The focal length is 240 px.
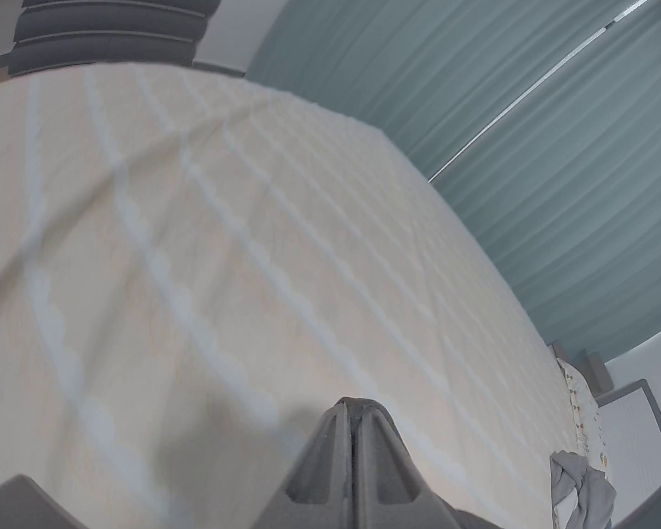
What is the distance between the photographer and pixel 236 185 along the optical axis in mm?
228

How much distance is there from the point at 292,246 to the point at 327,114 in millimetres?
582

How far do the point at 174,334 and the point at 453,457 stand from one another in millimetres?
265

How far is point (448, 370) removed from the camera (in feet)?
0.826

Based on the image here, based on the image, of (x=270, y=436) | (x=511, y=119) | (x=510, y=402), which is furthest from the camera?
(x=511, y=119)

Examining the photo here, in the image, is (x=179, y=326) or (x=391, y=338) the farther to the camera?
(x=391, y=338)

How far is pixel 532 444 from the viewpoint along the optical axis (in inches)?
10.80

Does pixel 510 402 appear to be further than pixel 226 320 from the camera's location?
Yes

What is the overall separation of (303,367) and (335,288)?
86 mm

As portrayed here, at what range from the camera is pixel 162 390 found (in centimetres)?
10.1

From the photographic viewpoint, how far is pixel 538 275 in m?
1.052

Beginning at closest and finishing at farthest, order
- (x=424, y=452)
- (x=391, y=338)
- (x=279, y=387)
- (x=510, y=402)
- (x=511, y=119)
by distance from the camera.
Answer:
(x=279, y=387) < (x=424, y=452) < (x=391, y=338) < (x=510, y=402) < (x=511, y=119)

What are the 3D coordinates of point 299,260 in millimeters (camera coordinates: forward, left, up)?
(217, 28, 4)

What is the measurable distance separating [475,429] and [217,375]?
28.6 cm

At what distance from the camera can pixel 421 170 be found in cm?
123.9

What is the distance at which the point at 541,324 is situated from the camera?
1107 mm

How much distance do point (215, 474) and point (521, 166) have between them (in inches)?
57.83

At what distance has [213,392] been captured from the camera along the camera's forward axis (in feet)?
0.377

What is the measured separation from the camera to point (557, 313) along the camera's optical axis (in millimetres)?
1036

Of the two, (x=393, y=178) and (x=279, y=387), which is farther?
(x=393, y=178)

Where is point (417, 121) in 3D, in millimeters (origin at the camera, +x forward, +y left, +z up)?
(1153, -458, 786)

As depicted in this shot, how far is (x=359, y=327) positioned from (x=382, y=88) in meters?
1.460

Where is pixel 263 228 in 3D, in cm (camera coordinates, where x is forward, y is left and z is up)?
(21.5, 6.1, 3.3)
